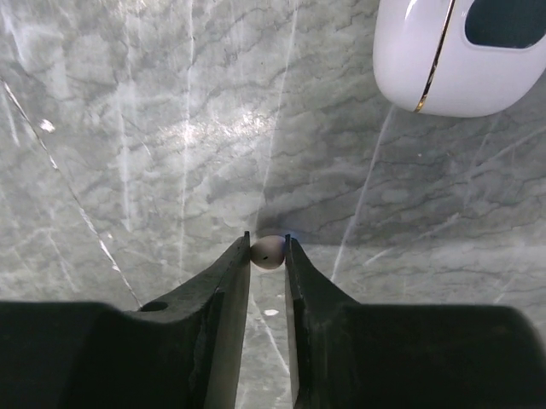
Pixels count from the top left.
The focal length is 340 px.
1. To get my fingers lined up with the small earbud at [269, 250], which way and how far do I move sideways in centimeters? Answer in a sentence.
With respect to the gripper tips, the lateral displacement of the small earbud at [269, 250] is 0.1 cm right.
